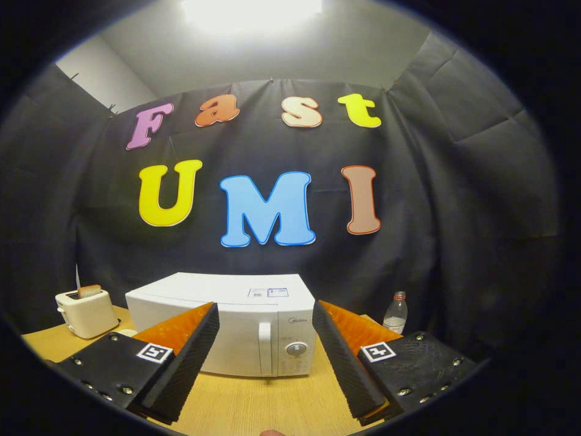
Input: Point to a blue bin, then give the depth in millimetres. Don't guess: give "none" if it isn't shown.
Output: none
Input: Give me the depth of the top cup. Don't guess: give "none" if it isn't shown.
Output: none
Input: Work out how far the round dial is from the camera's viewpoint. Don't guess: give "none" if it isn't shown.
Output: Roughly 285 millimetres
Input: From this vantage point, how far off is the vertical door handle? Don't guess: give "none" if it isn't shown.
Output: Roughly 283 millimetres
